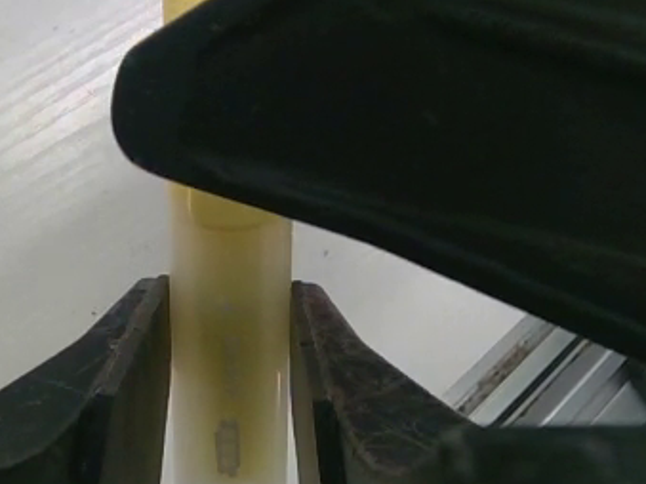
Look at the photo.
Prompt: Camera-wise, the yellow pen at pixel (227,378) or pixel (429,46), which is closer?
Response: Pixel (429,46)

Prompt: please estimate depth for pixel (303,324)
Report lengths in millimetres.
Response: 117 mm

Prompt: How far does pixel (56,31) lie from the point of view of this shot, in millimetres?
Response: 253 mm

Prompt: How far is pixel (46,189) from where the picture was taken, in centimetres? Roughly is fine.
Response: 25 cm

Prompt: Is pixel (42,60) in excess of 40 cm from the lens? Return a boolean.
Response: False

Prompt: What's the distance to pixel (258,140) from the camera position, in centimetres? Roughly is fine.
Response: 8 cm

